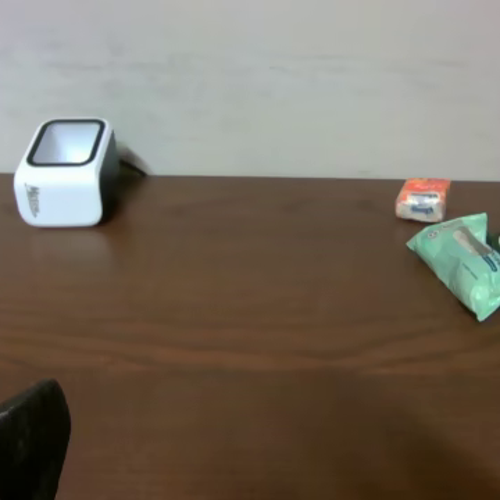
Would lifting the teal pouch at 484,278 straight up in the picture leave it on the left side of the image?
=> no
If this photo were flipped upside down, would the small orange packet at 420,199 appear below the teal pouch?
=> yes
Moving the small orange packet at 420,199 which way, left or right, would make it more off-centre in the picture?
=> right
